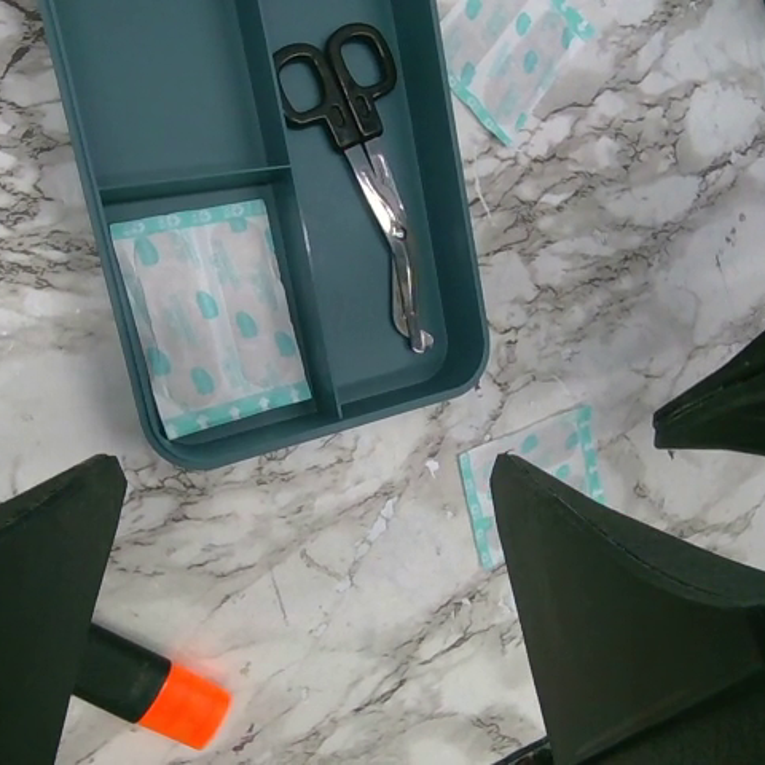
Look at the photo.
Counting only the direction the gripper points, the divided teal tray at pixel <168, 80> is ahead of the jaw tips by 0.172 m.
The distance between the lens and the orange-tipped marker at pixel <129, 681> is 0.245 m.
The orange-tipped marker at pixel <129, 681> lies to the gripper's left.
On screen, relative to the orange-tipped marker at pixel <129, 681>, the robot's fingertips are higher.
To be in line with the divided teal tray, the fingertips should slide 0.060 m to the left.
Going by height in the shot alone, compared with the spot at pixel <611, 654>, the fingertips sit higher.
